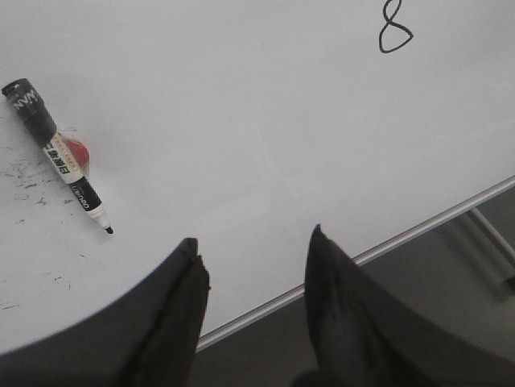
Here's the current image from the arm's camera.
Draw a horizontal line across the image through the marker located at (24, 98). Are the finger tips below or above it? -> below
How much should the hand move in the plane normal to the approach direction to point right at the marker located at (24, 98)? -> 6.3 in to the left, then 1.0 in up
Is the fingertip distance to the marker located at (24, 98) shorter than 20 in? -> yes
